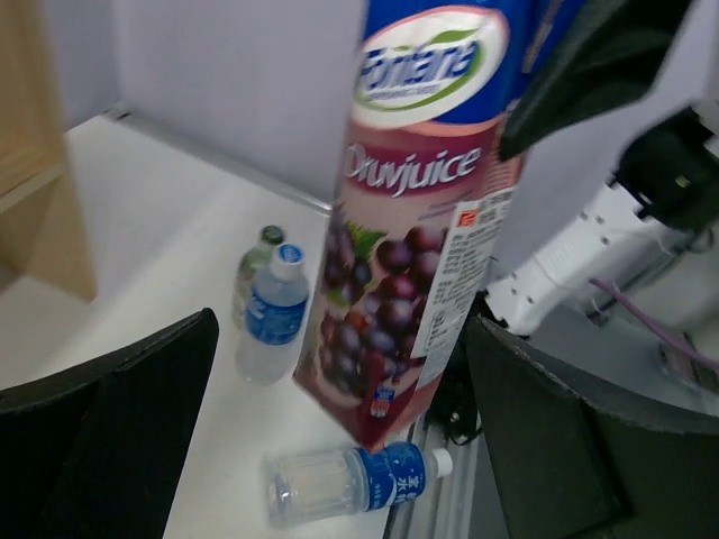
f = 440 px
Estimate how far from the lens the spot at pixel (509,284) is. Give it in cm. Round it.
53 cm
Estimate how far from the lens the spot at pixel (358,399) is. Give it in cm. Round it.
23 cm
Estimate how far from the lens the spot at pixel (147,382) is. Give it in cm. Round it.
10 cm
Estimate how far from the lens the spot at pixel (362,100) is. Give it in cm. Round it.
17 cm
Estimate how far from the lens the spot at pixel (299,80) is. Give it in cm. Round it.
73 cm
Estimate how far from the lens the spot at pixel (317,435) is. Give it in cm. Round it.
53 cm
